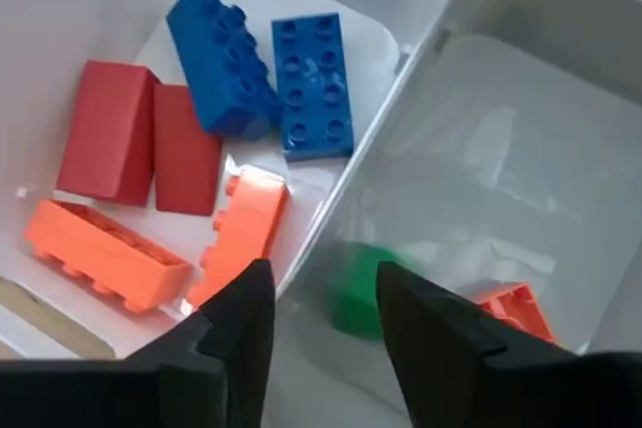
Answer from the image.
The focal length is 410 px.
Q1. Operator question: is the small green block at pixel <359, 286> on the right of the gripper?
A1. Yes

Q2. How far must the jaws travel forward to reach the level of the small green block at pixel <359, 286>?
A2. 5.7 cm

